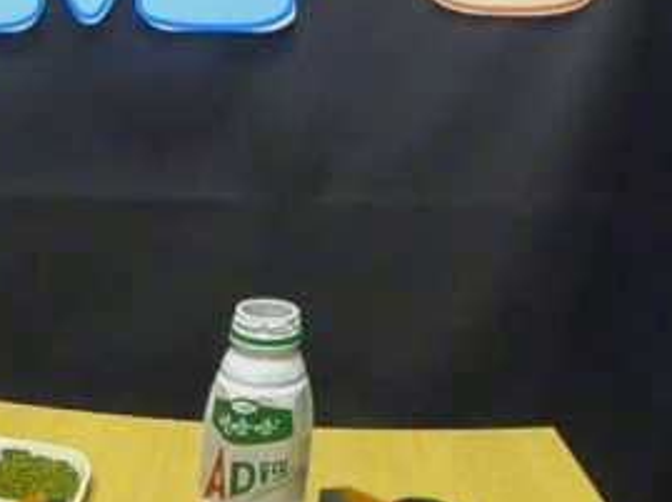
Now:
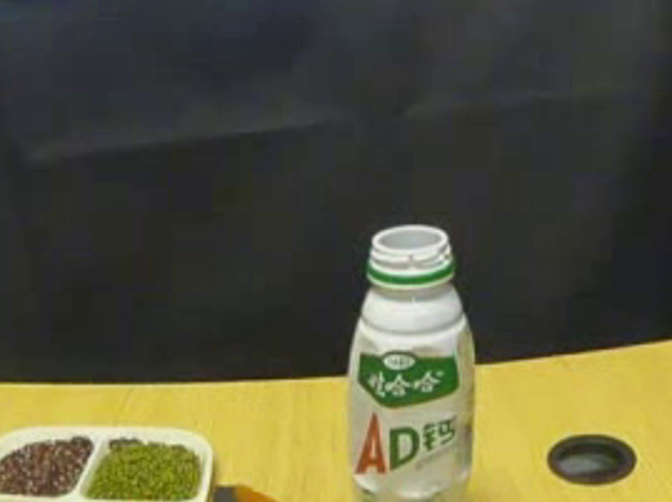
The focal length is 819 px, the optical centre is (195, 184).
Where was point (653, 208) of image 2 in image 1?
[524, 304]
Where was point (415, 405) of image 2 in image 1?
[254, 445]
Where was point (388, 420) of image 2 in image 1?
[231, 455]
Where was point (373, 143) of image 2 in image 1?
[279, 223]
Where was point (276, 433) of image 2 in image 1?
[150, 461]
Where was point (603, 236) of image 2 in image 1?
[473, 324]
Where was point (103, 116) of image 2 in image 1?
[40, 164]
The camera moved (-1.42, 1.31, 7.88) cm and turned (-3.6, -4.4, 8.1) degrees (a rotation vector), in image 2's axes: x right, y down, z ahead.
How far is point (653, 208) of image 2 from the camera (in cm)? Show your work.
Same point in image 1: (524, 304)
Lens distortion: too large to triangulate
Depth by eye ≈ 63.2 cm
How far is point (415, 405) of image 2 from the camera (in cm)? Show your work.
Same point in image 1: (254, 445)
Lens distortion: too large to triangulate
Depth by eye ≈ 33.3 cm
